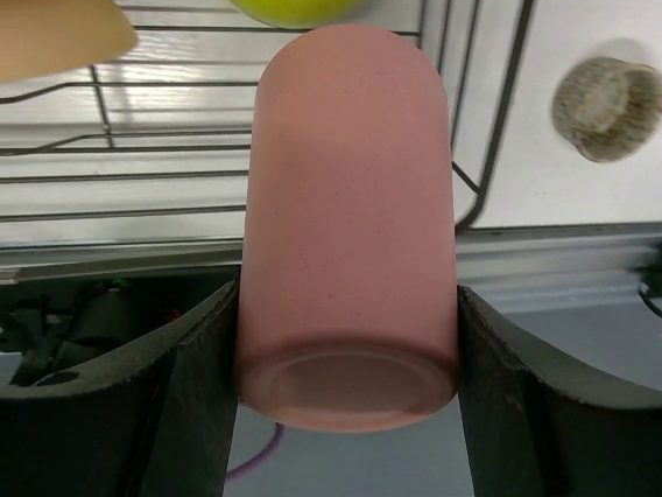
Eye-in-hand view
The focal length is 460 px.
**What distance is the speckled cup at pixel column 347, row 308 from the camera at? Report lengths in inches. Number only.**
4.0

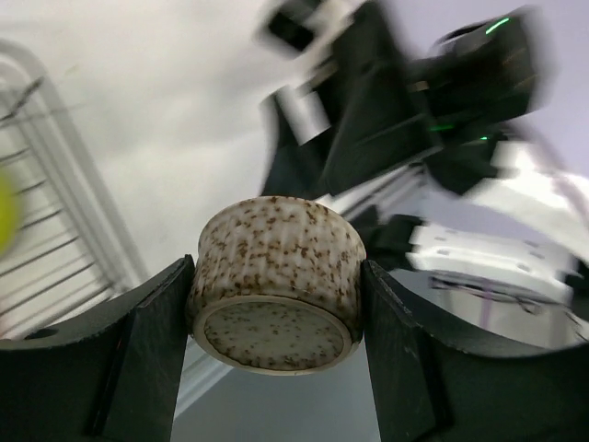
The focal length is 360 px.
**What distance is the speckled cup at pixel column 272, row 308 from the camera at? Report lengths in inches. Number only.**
4.6

